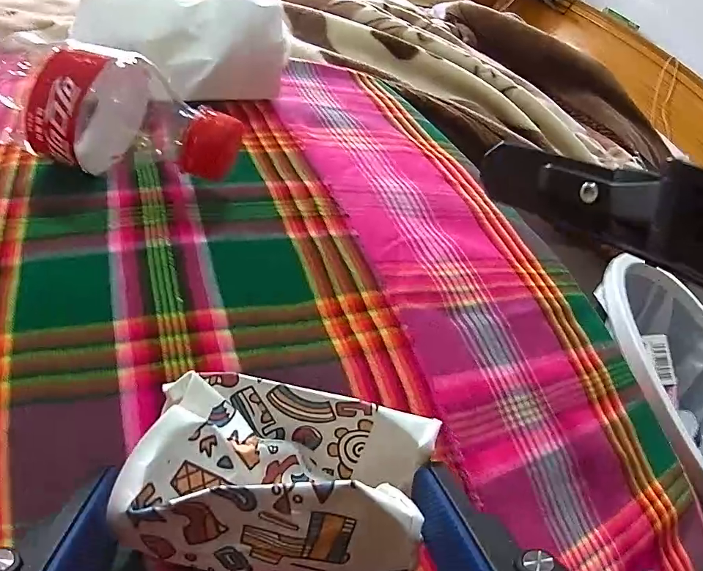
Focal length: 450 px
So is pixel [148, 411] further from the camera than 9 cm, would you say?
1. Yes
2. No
1. Yes

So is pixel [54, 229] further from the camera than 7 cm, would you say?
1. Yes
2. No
1. Yes

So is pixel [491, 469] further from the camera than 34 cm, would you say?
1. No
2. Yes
1. No

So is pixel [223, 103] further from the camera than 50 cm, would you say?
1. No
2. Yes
1. No

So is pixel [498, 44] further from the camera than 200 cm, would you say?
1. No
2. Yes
1. No

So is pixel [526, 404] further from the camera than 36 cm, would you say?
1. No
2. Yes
1. No

